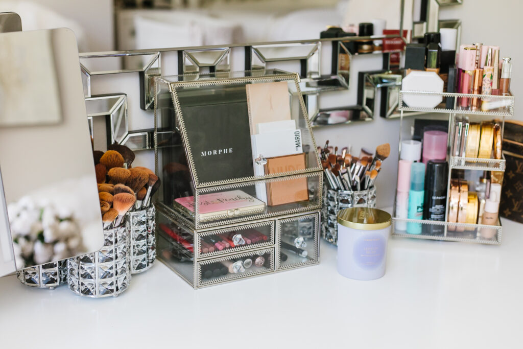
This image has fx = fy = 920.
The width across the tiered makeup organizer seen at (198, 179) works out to 0.27 m.
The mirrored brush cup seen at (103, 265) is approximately 0.08 m in width.
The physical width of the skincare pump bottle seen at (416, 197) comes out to 0.03 m.
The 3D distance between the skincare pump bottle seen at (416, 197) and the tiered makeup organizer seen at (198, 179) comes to 0.44 m.
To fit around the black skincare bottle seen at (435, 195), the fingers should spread 0.04 m.
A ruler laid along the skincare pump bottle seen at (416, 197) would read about 0.13 m.
